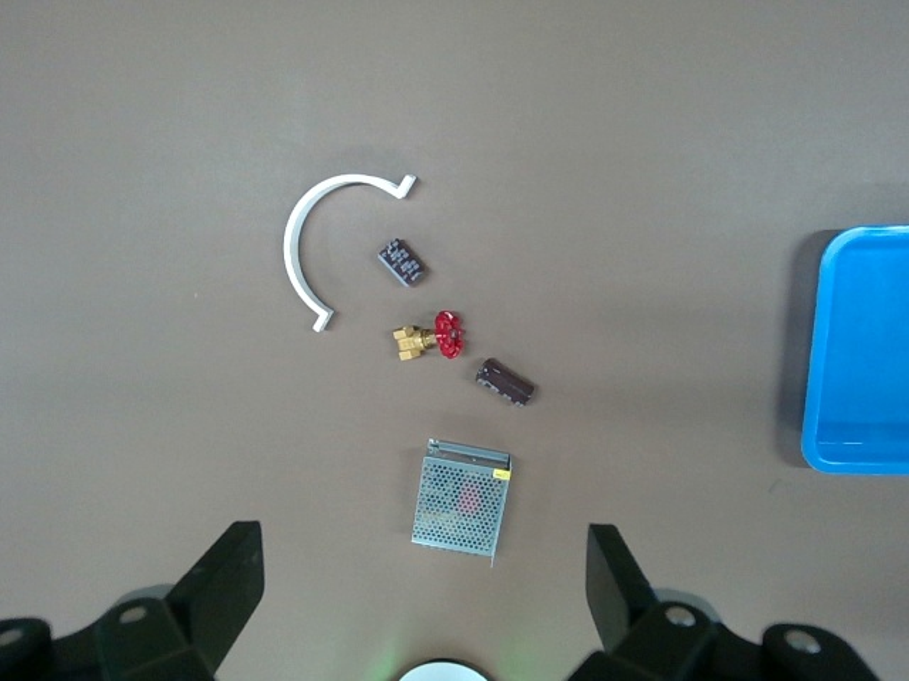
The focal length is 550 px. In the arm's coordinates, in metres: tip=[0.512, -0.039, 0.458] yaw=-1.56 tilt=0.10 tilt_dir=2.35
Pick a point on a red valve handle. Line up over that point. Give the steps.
Red valve handle: at (449, 334)
Spot straight below the gripper: (480, 336)
Gap right in the image ≈ -0.031 m
Gap up in the image ≈ 0.008 m
Image right, in the arm's axes = (cos(yaw), sin(yaw)) = (cos(-1.56), sin(-1.56)) = (0.011, -1.000)
Image up, in the arm's axes = (-sin(yaw), cos(yaw)) = (1.000, 0.011)
Move = gap right × image right + gap up × image up = -0.031 × (0.011, -1.000) + 0.008 × (1.000, 0.011) = (0.008, 0.031) m
Goal = tip + move = (0.512, -0.039) + (0.008, 0.031) = (0.520, -0.008) m
Length of the move = √(0.008² + 0.031²) = 0.032 m
Lined up already (within 0.02 m)? 0.032 ≥ 0.02, so no
